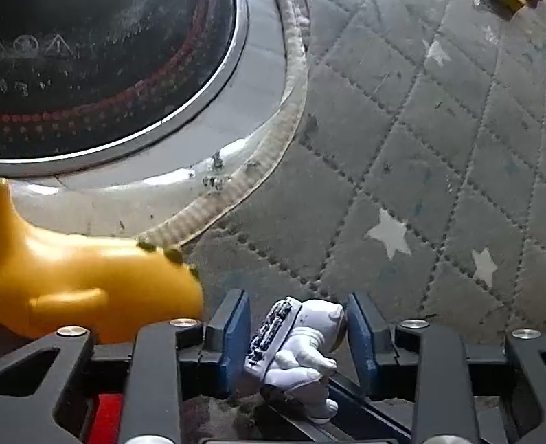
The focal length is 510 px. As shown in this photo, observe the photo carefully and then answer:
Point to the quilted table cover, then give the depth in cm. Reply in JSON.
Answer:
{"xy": [433, 122], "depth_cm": 27.8}

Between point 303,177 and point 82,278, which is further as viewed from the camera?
point 303,177

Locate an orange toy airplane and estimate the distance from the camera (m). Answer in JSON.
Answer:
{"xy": [76, 287], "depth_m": 0.129}

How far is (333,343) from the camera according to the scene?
0.160 meters

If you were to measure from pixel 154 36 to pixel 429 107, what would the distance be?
0.160 m

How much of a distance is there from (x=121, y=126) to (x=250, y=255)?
0.245 ft

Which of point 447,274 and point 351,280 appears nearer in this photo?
point 351,280

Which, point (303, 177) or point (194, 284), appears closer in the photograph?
point (194, 284)

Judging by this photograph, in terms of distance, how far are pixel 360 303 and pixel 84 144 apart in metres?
0.123

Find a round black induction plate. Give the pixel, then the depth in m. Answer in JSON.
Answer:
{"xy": [69, 19], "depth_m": 0.211}

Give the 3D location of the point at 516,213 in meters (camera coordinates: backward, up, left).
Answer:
(-0.275, 0.003, -0.142)

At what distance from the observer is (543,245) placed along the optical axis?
0.274 meters

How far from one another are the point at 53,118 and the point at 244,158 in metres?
0.082

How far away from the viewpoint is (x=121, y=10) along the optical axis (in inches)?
8.90

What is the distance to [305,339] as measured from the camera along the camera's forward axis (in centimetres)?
15.3

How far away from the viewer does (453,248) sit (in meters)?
0.241

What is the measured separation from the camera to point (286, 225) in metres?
0.209

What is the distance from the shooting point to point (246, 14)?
25.8 cm

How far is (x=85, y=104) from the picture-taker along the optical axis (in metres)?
0.198

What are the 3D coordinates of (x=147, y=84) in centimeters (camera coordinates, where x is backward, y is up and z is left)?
(-21.5, 6.0, 5.6)
